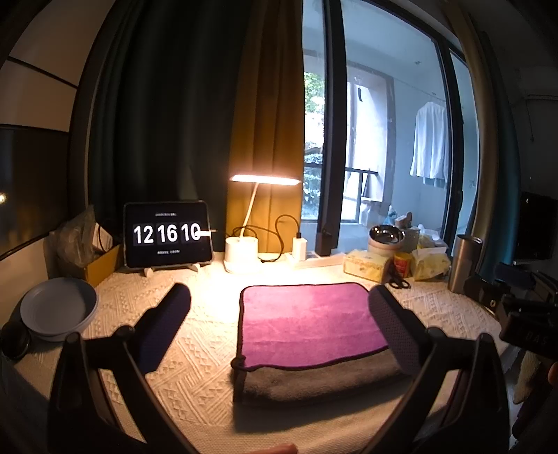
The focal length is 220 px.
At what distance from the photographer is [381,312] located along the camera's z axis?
0.297 feet

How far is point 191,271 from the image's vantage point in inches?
20.58

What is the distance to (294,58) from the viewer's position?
1.594ft

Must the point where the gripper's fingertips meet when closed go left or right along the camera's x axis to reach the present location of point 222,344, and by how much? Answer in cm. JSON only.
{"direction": "left", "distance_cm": 8.7}

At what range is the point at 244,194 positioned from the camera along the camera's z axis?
61.2 cm

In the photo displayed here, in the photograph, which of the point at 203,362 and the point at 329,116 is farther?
the point at 329,116

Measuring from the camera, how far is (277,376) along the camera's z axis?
0.219m

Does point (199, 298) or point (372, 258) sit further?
point (372, 258)

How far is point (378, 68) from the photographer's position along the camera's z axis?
177.5cm

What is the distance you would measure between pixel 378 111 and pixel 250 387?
2.769 meters

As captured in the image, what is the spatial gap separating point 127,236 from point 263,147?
0.445 metres

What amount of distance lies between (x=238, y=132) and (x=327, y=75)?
47.8cm

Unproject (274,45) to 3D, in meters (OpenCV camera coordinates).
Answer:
(-0.008, -0.534, 0.465)

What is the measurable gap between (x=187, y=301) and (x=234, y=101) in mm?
615

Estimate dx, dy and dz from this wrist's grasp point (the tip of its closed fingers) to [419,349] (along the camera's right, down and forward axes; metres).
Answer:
(0.053, 0.011, -0.074)

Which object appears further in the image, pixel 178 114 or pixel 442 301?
pixel 178 114

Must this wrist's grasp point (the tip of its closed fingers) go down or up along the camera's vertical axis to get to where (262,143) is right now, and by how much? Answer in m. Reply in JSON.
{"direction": "up", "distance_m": 0.264}

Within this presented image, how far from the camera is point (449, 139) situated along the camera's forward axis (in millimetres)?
885

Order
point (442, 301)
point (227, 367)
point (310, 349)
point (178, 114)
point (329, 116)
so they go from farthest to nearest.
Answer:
point (329, 116), point (178, 114), point (442, 301), point (310, 349), point (227, 367)

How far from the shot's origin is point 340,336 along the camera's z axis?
32.0 centimetres

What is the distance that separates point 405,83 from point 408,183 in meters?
1.240

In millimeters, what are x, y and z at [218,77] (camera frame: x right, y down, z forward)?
(-178, -447, 513)

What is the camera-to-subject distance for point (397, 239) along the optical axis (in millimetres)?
610

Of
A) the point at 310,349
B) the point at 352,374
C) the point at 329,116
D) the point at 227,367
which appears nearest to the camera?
the point at 352,374

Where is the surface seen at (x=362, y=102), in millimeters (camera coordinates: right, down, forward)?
(1040, -1505, 2150)

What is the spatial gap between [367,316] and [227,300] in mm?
288

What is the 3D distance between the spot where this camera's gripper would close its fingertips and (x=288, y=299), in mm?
332
